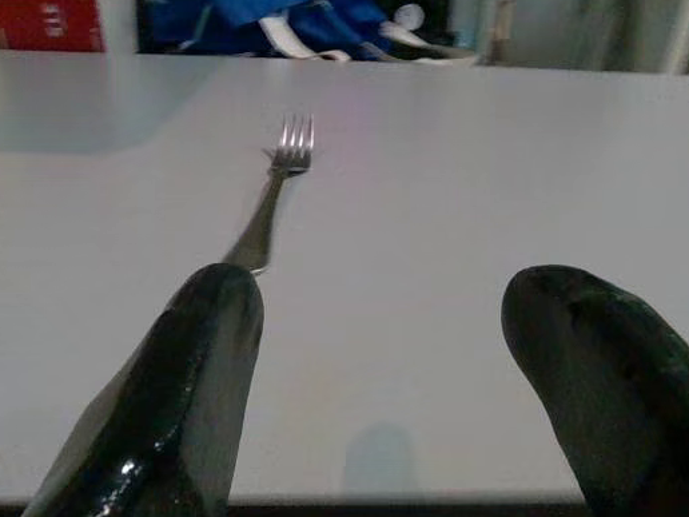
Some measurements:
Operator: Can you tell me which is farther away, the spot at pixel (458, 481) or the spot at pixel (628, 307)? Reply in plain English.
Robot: Out of the spot at pixel (458, 481) and the spot at pixel (628, 307), the one further from the camera is the spot at pixel (458, 481).
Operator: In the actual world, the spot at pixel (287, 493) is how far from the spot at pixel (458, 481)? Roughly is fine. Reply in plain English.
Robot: Taking depth into account, the spot at pixel (287, 493) and the spot at pixel (458, 481) are 0.05 m apart.
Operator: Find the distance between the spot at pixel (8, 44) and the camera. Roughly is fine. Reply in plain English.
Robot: Judging by eye, the spot at pixel (8, 44) is 0.76 m from the camera.
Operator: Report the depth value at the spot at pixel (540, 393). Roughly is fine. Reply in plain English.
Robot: Measured from the camera, the spot at pixel (540, 393) is 0.10 m away.
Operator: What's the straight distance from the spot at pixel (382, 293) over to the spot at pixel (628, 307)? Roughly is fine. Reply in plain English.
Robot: The distance from the spot at pixel (382, 293) to the spot at pixel (628, 307) is 0.16 m.
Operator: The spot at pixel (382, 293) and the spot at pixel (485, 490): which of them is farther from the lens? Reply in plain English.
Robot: Looking at the spot at pixel (382, 293) and the spot at pixel (485, 490), the one further back is the spot at pixel (382, 293).
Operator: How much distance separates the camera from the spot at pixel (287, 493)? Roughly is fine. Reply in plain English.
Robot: From the viewpoint of this photo, the spot at pixel (287, 493) is 0.15 m away.
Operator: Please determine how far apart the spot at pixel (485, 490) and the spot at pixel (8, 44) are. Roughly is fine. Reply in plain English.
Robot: Measured point to point, the spot at pixel (485, 490) and the spot at pixel (8, 44) are 0.87 m apart.
